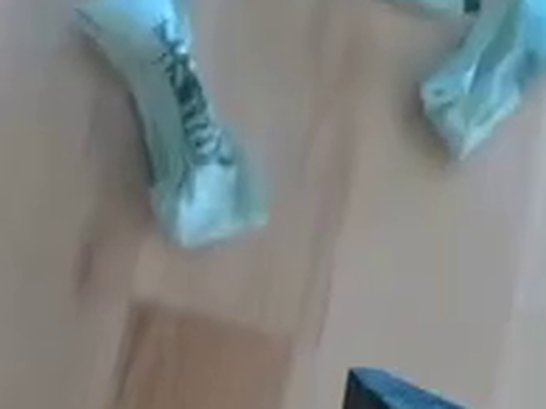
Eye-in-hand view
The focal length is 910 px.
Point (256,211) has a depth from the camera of 20.1 cm.
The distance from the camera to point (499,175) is 23.1 cm.
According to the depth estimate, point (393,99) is 22.3 cm from the camera.
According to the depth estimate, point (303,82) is 21.3 cm from the camera.
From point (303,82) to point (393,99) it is 2.3 cm.
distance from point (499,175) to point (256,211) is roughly 6.4 cm
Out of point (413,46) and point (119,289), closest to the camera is point (119,289).
